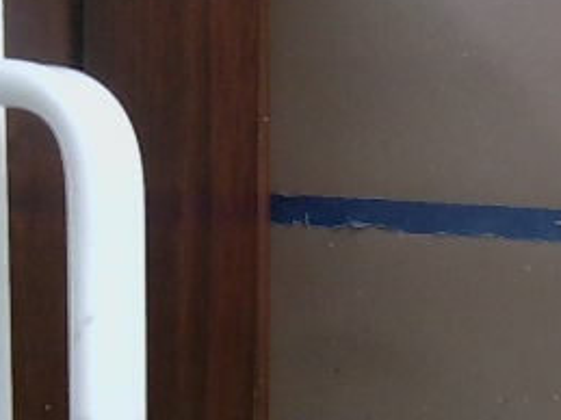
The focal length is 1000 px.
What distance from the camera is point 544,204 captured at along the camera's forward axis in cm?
29.2

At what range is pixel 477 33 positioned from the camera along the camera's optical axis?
29.8 centimetres

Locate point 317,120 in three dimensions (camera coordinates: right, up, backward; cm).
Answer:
(1.2, 2.8, -31.7)

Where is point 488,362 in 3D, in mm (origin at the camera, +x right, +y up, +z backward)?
(63, -46, -300)

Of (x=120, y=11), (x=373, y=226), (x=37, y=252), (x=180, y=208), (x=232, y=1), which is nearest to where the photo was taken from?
(x=37, y=252)

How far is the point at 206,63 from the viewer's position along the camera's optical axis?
10.72 inches

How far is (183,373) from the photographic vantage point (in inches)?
10.45

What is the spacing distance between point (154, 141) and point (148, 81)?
1.5cm

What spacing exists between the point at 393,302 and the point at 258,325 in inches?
1.69

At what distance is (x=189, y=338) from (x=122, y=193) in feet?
0.367

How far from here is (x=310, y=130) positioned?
12.50 inches

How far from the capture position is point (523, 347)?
11.66 inches

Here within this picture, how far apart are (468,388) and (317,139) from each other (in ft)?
0.297

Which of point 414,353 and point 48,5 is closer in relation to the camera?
point 48,5

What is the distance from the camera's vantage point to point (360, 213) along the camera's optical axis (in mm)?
312

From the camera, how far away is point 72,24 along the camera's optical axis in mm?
210

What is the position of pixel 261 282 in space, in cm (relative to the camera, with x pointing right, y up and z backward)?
(-0.6, -2.3, -31.6)

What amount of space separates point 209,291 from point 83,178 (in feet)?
0.400

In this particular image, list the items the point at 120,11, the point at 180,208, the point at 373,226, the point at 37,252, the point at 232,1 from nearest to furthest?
the point at 37,252 < the point at 120,11 < the point at 180,208 < the point at 232,1 < the point at 373,226

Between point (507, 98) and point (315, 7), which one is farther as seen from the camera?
point (315, 7)

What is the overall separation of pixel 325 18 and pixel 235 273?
0.280 ft

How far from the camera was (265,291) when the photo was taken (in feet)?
1.052

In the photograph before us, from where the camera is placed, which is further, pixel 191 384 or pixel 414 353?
pixel 414 353
